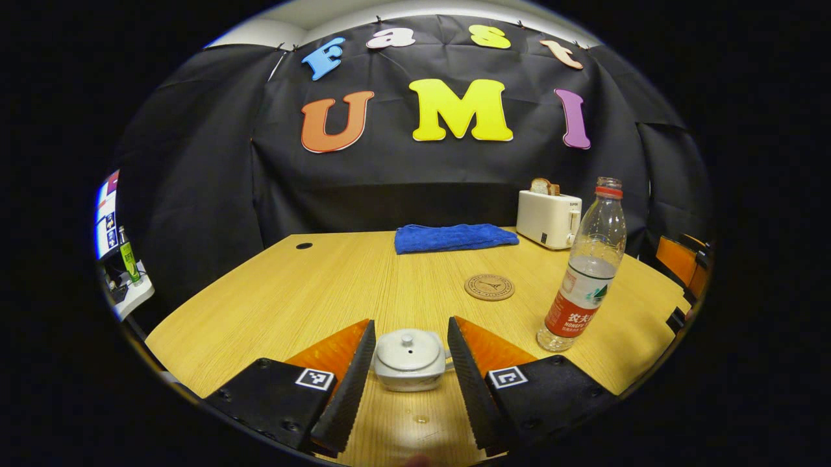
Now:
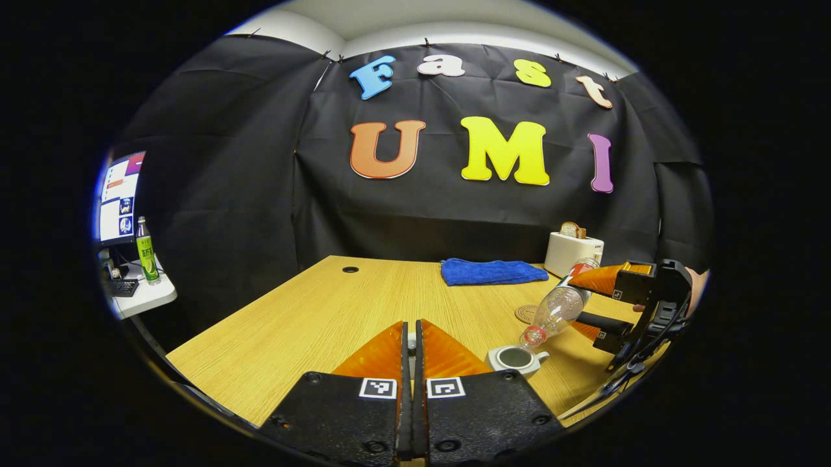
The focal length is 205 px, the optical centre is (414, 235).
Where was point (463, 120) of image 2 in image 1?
[412, 84]
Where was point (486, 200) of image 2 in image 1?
[442, 160]
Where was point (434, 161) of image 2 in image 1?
[383, 127]
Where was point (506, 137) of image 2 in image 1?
[460, 96]
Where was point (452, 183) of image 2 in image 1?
[404, 147]
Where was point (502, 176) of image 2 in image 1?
[458, 134]
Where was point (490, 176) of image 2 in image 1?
[444, 135]
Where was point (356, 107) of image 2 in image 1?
[307, 88]
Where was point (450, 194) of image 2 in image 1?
[402, 158]
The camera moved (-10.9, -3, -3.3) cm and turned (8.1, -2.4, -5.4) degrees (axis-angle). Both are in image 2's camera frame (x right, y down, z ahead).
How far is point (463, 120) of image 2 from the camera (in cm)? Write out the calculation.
In image 1: (412, 84)
Lens distortion: too large to triangulate
Estimated depth ≈ 61.7 cm
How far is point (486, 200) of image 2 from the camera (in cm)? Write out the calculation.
In image 1: (442, 160)
Lens distortion: too large to triangulate
Estimated depth ≈ 63.9 cm
